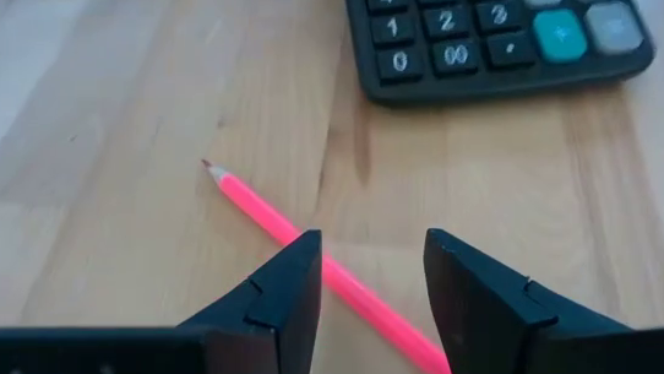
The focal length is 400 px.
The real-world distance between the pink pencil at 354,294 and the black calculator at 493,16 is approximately 0.123 m.
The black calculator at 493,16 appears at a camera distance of 0.159 m.
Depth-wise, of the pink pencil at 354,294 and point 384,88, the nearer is the pink pencil at 354,294.
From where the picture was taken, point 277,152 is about 0.157 m away.
